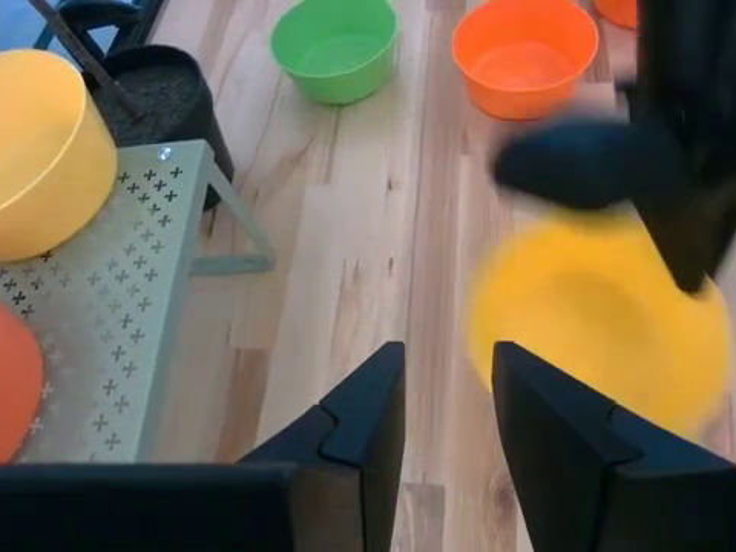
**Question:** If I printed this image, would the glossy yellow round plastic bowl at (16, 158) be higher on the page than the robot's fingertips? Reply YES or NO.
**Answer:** YES.

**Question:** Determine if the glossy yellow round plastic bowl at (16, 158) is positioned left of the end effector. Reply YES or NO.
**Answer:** YES.

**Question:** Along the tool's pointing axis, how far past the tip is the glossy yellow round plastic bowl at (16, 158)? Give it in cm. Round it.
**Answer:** 20 cm forward.

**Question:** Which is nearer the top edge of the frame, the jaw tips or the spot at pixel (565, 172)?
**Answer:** The spot at pixel (565, 172).

